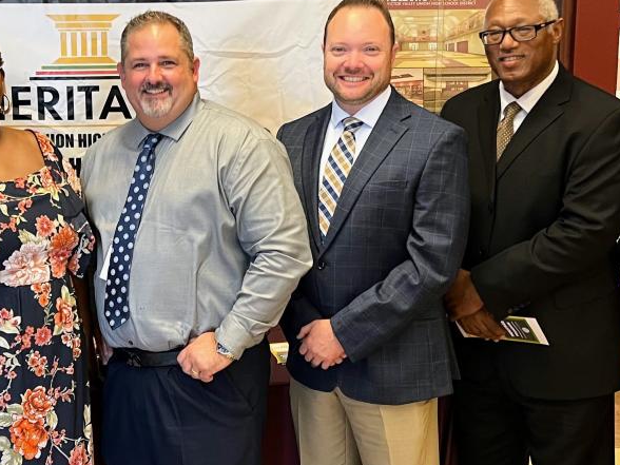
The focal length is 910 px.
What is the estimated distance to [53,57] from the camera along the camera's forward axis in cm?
322

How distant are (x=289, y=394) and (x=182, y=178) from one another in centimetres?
76

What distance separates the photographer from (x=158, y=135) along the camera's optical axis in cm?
214

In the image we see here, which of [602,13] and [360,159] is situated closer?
[360,159]

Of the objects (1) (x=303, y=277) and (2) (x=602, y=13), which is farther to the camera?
(2) (x=602, y=13)

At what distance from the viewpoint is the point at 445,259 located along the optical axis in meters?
2.18

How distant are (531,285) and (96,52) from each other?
5.91 ft

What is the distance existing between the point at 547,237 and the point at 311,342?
24.5 inches

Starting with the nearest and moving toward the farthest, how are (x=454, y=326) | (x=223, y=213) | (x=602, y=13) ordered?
(x=223, y=213)
(x=454, y=326)
(x=602, y=13)

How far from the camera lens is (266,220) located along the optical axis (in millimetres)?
2066

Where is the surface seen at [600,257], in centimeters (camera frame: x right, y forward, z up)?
(71, 234, -6)

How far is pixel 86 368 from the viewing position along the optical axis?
7.15 feet

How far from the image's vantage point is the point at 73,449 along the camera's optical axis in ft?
6.84

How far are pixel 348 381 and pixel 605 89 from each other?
2003 mm

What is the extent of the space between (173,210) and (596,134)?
1046 millimetres

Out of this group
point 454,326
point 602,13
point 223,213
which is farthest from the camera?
point 602,13

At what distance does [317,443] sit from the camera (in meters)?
2.39

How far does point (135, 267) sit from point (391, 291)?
0.60m

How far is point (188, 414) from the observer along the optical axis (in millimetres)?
2100

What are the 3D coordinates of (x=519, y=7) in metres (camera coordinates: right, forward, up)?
(0.52, 2.37, 0.57)

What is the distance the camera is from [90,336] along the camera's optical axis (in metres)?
2.27

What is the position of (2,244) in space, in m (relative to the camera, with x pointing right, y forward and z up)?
(-0.67, 1.93, -0.03)

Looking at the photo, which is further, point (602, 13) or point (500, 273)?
point (602, 13)
